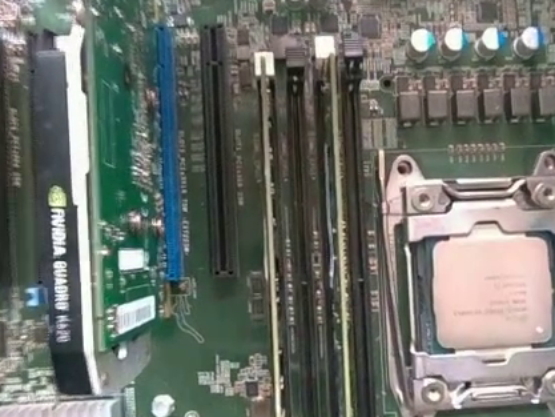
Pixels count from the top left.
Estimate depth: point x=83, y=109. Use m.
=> It's 0.130 meters away.
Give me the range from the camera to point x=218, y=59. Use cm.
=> 19.4 centimeters or so.
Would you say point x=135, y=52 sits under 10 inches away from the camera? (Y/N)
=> Y
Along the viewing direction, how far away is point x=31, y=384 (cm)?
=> Close to 19.4 centimeters.
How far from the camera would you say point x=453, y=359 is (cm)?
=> 18.3 centimeters from the camera.
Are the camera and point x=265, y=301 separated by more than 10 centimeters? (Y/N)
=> Y
